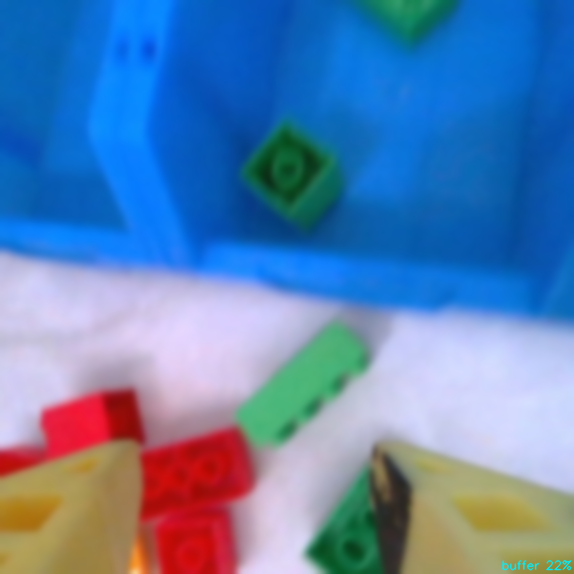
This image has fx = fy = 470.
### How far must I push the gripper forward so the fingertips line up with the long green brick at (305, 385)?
9.7 cm

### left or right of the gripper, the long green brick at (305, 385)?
right

